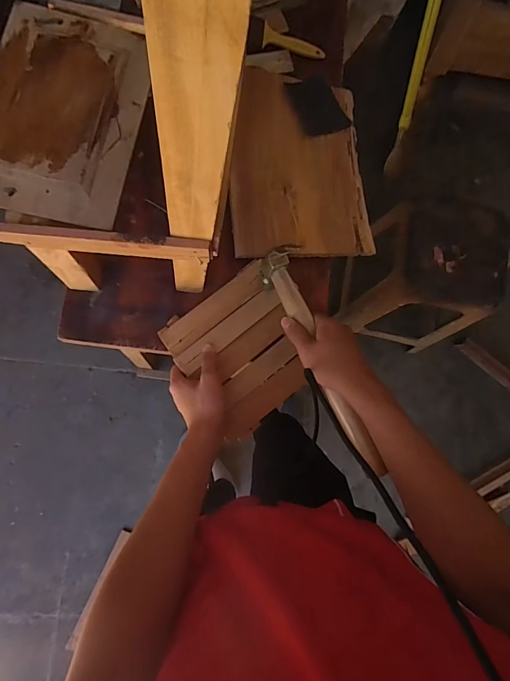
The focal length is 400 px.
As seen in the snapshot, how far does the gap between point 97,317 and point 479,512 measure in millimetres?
538

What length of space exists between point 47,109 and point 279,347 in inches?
15.52

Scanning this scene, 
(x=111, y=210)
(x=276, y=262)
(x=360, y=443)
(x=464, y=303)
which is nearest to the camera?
(x=111, y=210)

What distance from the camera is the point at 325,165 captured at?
65.8 centimetres

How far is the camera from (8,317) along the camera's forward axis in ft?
4.583

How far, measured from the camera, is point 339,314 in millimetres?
1239

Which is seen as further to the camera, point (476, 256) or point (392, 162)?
point (392, 162)

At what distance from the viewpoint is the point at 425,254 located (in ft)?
3.034

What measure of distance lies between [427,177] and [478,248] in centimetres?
76.7

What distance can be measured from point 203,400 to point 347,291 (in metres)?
0.796

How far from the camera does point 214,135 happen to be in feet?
0.727

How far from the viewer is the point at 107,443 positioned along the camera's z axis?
4.375ft

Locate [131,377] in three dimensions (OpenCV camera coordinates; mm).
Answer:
(-417, 126, 1353)

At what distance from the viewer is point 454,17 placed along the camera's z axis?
123.3 centimetres

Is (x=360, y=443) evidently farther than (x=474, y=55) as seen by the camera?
No

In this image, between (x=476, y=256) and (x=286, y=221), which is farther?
(x=476, y=256)

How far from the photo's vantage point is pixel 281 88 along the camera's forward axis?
0.650 m

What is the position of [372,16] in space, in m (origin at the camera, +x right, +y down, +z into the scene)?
(0.267, -0.739, 0.913)

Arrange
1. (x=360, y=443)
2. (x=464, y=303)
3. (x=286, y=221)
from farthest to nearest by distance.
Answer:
(x=464, y=303), (x=286, y=221), (x=360, y=443)

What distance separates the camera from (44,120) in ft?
1.268

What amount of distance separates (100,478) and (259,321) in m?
1.004

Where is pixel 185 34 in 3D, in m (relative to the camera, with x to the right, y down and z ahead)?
(-0.028, -0.122, 0.160)

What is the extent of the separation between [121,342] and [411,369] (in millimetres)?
997
